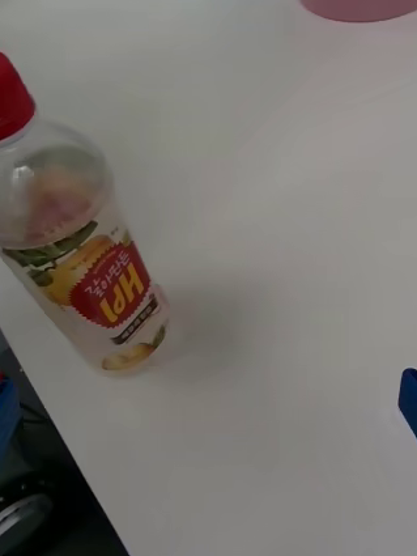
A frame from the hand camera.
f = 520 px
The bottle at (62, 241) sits 0.23 meters from the camera.
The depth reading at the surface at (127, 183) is 0.44 meters.
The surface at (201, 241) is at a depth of 0.39 meters.
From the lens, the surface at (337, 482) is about 0.28 meters away.
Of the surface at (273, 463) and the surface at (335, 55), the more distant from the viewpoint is the surface at (335, 55).
